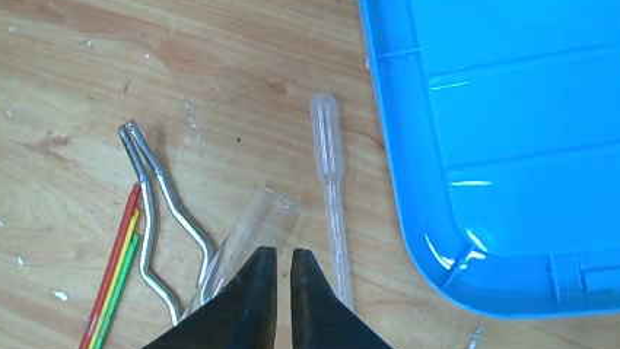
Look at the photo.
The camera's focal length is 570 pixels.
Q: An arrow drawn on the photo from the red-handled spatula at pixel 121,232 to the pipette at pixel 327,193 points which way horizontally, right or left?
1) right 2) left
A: 1) right
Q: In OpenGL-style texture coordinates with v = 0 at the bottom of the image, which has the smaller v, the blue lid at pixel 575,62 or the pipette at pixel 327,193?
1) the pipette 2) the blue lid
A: 1) the pipette
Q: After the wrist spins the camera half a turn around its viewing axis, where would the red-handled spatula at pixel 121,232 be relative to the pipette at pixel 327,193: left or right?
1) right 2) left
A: 1) right
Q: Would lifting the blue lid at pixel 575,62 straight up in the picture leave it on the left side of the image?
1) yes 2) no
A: 2) no
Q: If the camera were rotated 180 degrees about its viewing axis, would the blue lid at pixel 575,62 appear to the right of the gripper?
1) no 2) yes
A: 1) no
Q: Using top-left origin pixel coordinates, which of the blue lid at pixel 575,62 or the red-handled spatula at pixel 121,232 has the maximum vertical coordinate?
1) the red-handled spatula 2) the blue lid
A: 1) the red-handled spatula
